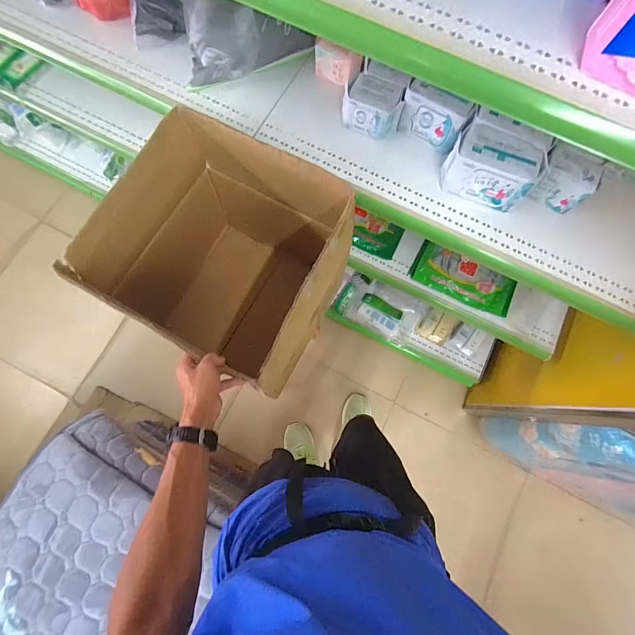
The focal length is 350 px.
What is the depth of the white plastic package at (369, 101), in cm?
72.1
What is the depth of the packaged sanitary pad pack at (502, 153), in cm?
68.4
